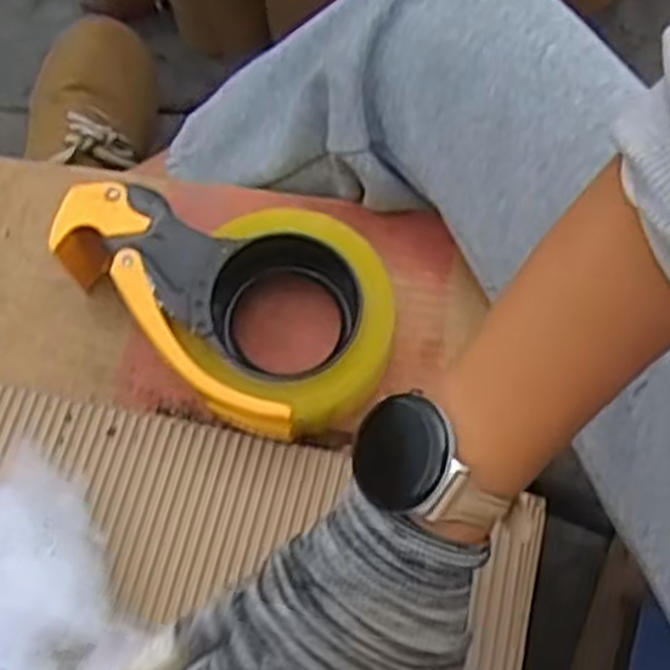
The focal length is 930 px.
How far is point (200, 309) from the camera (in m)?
0.457
